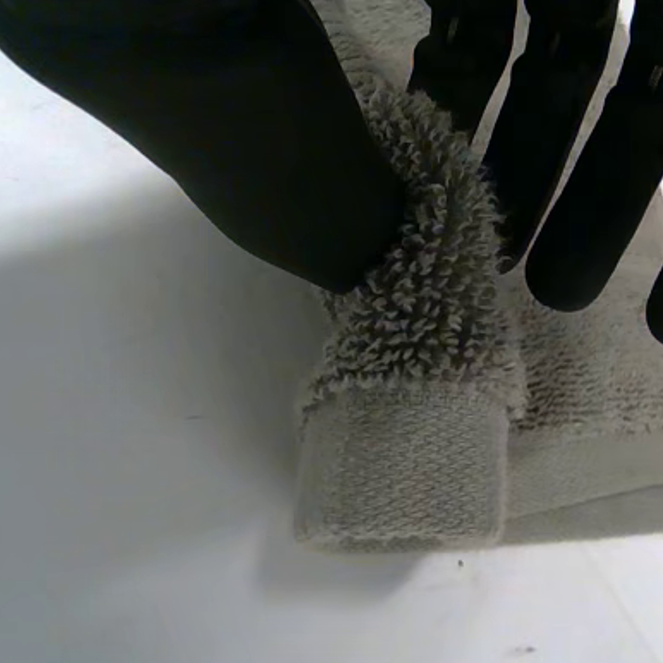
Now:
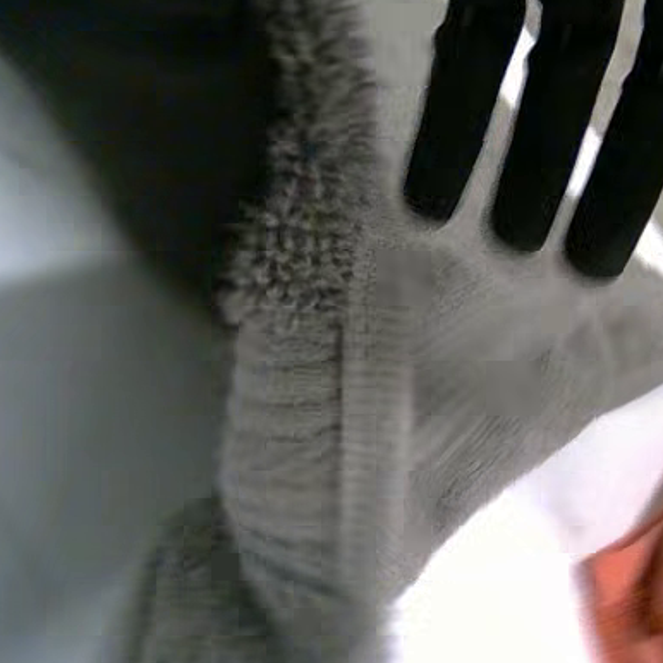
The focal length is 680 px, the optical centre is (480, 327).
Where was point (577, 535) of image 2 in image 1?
out of view
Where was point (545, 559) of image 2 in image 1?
out of view
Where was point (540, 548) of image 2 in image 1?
out of view
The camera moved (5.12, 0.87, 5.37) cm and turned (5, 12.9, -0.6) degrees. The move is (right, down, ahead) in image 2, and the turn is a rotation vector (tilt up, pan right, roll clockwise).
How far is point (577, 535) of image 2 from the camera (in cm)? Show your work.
Match in image 1: out of view, so can't triangulate
Depth by eye ≈ 25.4 cm
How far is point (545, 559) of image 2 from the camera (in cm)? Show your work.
Match in image 1: out of view, so can't triangulate
Depth by eye ≈ 23.3 cm
